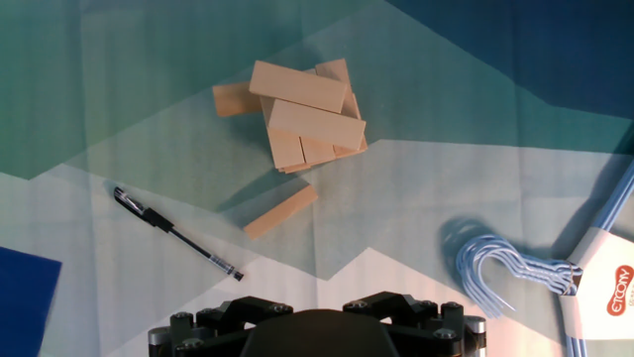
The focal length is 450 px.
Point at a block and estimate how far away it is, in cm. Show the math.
Location: (304, 197)
Opposite edges: (248, 234), (314, 191)
Size in pixels = √((314 − 248)² + (234 − 191)²) = 79 px
Physical size ≈ 7.5 cm
Depth = focal length × physical size ÷ size in pixels = 450 × 7.5 ÷ 79 = 42.7 cm
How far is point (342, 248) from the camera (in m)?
0.447
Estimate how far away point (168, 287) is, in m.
0.446
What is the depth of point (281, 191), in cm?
44.5
